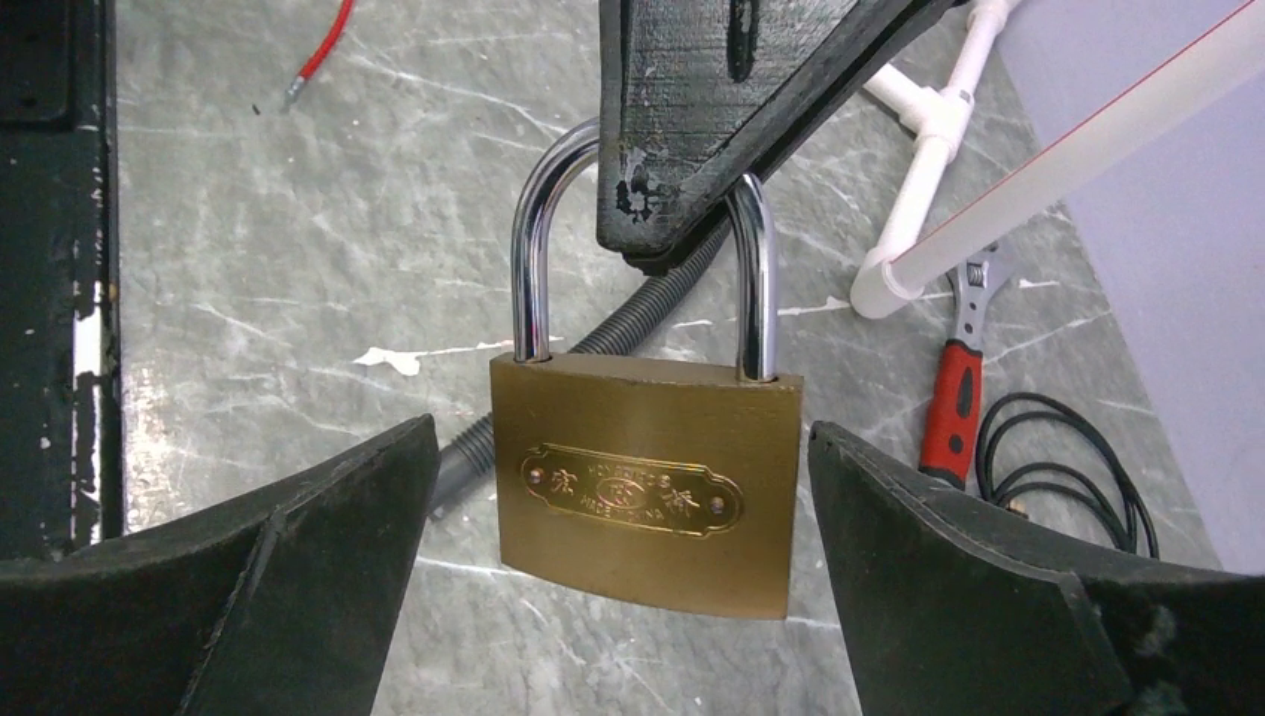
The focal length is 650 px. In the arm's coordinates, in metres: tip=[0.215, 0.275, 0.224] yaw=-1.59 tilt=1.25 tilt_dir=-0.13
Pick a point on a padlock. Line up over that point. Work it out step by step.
Padlock: at (648, 446)
Going straight down, the gripper lands at: (619, 436)
Error right in the image ≈ -0.001 m
Error up in the image ≈ -0.008 m
Image right, in the arm's axes = (cos(yaw), sin(yaw)) = (cos(-1.59), sin(-1.59)) = (-0.019, -1.000)
Image up, in the arm's axes = (-sin(yaw), cos(yaw)) = (1.000, -0.019)
Move = error right · image right + error up · image up = -0.001 · (-0.019, -1.000) + (-0.008) · (1.000, -0.019) = (-0.008, 0.001) m
New position = tip + move = (0.215, 0.275) + (-0.008, 0.001) = (0.207, 0.276) m
Length of the move = √((-0.008)² + 0.001²) = 0.008 m
Lined up already (within 0.02 m)? 0.008 < 0.02, so yes
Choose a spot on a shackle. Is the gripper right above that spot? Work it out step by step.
Shackle: at (569, 157)
Going straight down, the gripper lands at: (619, 436)
Error right in the image ≈ -0.022 m
Error up in the image ≈ 0.047 m
Image right, in the arm's axes = (cos(yaw), sin(yaw)) = (cos(-1.59), sin(-1.59)) = (-0.019, -1.000)
Image up, in the arm's axes = (-sin(yaw), cos(yaw)) = (1.000, -0.019)
Move = error right · image right + error up · image up = -0.022 · (-0.019, -1.000) + 0.047 · (1.000, -0.019) = (0.047, 0.021) m
New position = tip + move = (0.215, 0.275) + (0.047, 0.021) = (0.262, 0.296) m
Length of the move = √(0.047² + 0.021²) = 0.051 m
Lined up (within 0.02 m)? 0.051 ≥ 0.02, so no
